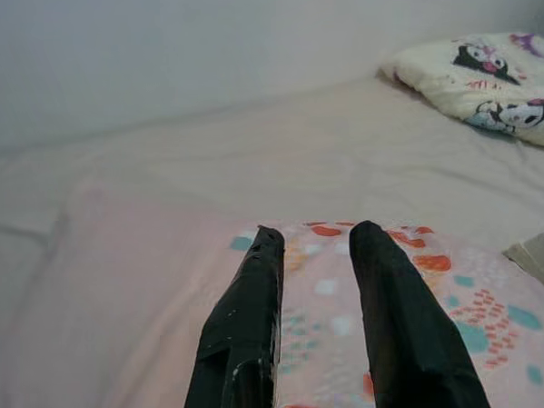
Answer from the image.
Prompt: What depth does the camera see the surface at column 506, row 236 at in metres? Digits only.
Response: 0.611

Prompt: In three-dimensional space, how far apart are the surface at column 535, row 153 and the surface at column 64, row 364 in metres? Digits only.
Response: 0.954

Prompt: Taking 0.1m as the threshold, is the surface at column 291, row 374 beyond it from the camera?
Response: yes

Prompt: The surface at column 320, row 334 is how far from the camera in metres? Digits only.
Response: 0.293

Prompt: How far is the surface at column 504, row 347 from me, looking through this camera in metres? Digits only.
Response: 0.291

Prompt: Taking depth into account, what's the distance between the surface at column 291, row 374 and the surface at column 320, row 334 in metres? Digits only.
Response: 0.038

